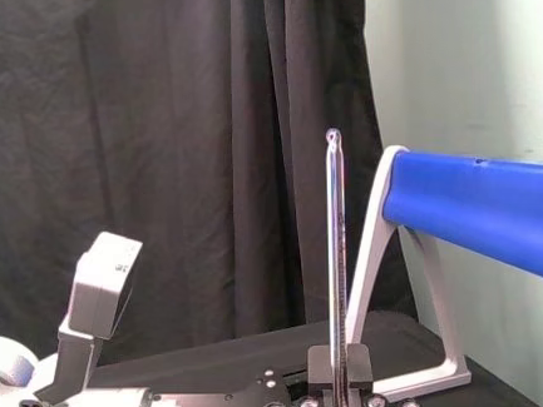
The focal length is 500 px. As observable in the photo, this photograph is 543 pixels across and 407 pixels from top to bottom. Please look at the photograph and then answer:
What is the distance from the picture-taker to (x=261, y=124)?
0.998m

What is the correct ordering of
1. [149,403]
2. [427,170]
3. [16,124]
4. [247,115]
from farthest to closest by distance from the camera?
[16,124] → [247,115] → [427,170] → [149,403]

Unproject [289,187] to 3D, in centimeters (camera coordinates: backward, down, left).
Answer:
(-101.0, -3.4, -3.7)

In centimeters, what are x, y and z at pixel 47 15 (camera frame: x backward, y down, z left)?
(-115.8, -43.6, 51.8)

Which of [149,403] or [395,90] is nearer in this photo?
[149,403]

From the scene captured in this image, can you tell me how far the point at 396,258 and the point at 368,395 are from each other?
1.020 meters

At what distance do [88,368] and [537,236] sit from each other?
280 millimetres

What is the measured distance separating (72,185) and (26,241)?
18.2 centimetres

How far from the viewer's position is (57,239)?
4.066ft

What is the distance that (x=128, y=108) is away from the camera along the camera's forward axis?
3.838 feet

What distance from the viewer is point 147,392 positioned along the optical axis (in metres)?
0.345

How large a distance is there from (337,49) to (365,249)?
0.579 metres

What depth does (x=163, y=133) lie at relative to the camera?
116.7cm

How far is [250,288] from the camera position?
1.034m

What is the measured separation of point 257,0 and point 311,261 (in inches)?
20.90

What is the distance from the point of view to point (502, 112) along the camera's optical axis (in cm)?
86.1

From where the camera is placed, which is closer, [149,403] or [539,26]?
[149,403]

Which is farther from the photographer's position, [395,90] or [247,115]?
[395,90]

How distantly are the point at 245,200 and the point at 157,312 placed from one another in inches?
16.05

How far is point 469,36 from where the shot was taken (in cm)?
91.6

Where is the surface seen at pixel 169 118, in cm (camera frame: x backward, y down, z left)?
(-116.0, -19.9, 23.4)

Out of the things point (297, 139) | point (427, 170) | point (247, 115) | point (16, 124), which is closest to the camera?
point (427, 170)

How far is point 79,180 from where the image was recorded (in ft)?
3.971
